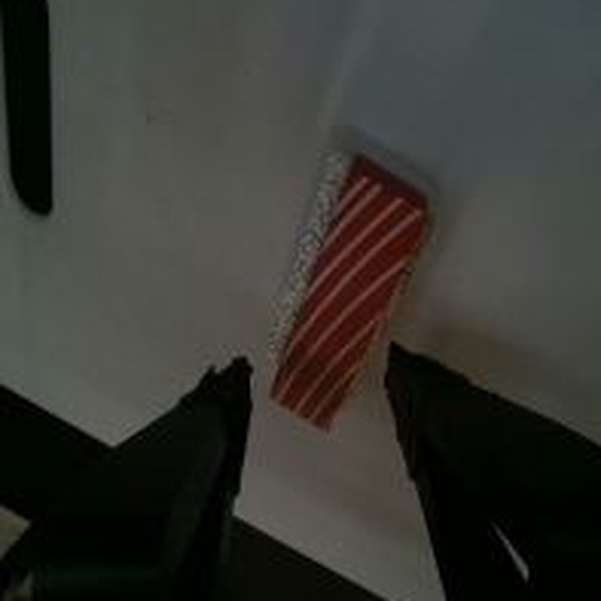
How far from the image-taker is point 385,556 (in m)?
0.246

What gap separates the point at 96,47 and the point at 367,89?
10.7 centimetres

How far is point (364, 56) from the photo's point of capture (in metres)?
0.159

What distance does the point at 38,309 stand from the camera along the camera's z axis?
0.258 meters

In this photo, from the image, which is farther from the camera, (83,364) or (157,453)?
(83,364)

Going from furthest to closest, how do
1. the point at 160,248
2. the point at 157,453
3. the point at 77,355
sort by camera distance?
the point at 77,355
the point at 160,248
the point at 157,453

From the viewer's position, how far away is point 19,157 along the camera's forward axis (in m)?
0.221

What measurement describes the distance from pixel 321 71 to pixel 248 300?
0.263ft

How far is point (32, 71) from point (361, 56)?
140mm

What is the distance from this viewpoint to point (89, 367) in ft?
0.865

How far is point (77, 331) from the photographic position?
255 millimetres

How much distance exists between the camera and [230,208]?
19.6 cm

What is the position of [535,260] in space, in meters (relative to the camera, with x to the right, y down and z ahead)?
(0.081, -0.010, 0.166)

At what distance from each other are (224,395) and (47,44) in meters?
0.148

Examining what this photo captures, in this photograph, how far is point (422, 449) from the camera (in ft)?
0.403

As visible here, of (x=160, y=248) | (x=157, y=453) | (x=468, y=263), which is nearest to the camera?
(x=157, y=453)

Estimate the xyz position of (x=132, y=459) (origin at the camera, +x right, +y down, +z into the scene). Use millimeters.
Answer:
(-31, 22, 88)

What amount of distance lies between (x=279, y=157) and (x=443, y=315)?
77mm

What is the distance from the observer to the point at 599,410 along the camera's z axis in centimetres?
17.9

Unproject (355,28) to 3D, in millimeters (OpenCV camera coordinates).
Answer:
(18, -65, 156)

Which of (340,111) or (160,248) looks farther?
(160,248)

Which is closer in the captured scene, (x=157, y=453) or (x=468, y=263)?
(x=157, y=453)

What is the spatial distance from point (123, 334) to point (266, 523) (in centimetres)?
11.1
